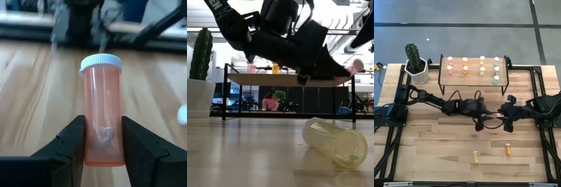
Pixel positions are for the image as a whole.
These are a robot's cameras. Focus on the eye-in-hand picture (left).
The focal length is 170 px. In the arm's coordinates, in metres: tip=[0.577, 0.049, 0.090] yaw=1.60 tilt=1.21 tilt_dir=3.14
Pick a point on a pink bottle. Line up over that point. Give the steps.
Pink bottle: pixel (101, 112)
Where the gripper would land: (105, 124)
Offset right in the image ≈ -0.004 m
Offset up in the image ≈ -0.004 m
Image right, in the arm's axes = (cos(yaw), sin(yaw)) = (cos(1.60), sin(1.60)) = (-0.029, 1.000)
Image up, in the arm's axes = (-sin(yaw), cos(yaw)) = (-1.000, -0.029)
Move = offset right × image right + offset up × image up = -0.004 × (-0.029, 1.000) + (-0.004) × (-1.000, -0.029) = (0.004, -0.004) m
New position = tip + move = (0.577, 0.049) + (0.004, -0.004) = (0.581, 0.045) m
Distance to move = √(0.004² + (-0.004)²) = 0.006 m
Already lined up (within 0.02 m)? 0.006 < 0.02, so yes
